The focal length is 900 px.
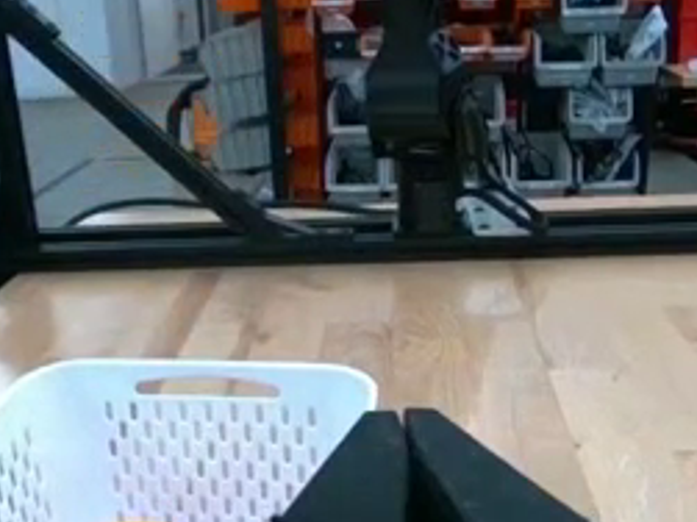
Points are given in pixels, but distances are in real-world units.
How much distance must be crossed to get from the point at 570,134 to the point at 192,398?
2.021 m

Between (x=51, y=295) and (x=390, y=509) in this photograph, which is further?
(x=51, y=295)

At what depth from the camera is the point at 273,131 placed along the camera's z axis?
2.556m

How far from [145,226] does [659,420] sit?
0.486 metres

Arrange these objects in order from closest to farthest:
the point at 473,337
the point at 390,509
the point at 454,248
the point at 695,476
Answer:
the point at 390,509 → the point at 695,476 → the point at 473,337 → the point at 454,248

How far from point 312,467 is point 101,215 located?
0.569 metres

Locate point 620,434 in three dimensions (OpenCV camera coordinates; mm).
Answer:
(140, 90, 465)

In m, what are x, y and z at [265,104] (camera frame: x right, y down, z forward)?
(-0.245, -0.452, 2.597)

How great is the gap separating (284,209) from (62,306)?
0.245 m

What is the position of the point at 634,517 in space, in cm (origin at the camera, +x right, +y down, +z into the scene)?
(12.5, 11.3, 39.4)

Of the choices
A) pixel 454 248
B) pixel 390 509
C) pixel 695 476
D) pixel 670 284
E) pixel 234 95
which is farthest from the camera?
pixel 234 95

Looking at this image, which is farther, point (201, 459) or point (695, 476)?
point (695, 476)

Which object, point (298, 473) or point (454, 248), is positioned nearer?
point (298, 473)

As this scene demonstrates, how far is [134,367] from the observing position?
1.207 ft

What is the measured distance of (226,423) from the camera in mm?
367

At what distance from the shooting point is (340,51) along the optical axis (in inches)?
94.21

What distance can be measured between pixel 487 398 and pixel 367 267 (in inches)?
9.57

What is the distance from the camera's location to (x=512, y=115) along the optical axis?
2329 millimetres

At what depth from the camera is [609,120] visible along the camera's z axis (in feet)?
7.243

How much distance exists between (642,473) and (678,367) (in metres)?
0.127

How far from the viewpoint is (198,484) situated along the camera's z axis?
37.6 cm

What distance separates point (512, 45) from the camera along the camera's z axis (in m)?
2.225

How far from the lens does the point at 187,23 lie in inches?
188.31
